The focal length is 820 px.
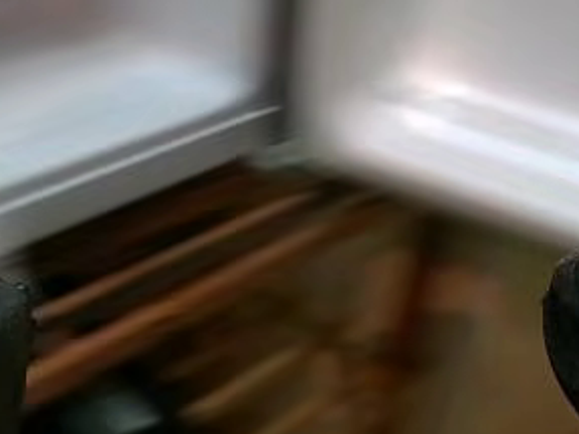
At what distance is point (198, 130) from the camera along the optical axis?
41.8 centimetres

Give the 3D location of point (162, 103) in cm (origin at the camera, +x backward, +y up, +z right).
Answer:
(-42.6, 5.9, -6.7)

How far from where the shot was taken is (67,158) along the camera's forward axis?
1.228ft

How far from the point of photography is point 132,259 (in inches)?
15.31

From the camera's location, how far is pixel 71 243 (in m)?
0.390

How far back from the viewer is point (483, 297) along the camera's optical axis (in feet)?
1.780

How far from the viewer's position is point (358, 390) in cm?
59.9

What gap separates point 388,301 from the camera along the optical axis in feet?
1.860

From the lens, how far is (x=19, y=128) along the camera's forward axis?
0.394 metres

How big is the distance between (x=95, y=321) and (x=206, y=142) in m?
0.118

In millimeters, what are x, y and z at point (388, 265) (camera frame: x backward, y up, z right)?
(-543, -32, 64)

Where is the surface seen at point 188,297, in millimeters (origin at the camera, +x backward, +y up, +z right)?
(-368, -37, -46)

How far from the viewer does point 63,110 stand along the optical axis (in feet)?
1.359
